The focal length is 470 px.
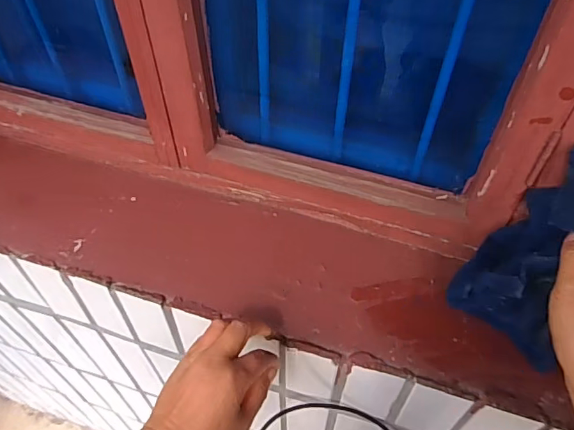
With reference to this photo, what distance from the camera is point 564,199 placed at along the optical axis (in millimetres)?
422

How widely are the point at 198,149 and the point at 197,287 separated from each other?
166 millimetres

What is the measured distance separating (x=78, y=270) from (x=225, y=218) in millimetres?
179

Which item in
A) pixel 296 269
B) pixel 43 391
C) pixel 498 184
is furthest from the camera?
pixel 43 391

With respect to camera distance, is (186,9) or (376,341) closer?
(186,9)

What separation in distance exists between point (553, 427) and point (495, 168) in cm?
25.7

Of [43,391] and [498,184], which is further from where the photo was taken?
[43,391]

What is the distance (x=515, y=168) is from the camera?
441 mm

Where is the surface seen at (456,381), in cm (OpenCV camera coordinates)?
(17.3, 17.0, 47.7)

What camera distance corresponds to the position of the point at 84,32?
1.883ft

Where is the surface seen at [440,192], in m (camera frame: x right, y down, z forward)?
(0.176, -0.026, 0.532)

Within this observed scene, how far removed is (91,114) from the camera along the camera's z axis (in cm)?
62.0

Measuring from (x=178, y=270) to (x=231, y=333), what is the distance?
6.39 inches

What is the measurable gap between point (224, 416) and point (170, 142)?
0.33 metres

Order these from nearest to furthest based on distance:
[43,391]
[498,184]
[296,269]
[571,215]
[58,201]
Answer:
[571,215], [498,184], [296,269], [58,201], [43,391]

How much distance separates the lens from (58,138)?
66.2cm

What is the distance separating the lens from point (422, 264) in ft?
1.85

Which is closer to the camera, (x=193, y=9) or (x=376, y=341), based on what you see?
(x=193, y=9)

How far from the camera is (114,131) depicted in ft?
2.01

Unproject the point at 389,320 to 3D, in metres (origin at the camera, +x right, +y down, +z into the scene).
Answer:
(0.113, 0.116, 0.517)

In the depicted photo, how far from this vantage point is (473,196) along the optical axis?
496 mm

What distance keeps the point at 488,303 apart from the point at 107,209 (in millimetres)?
468

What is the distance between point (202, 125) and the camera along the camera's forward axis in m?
0.55
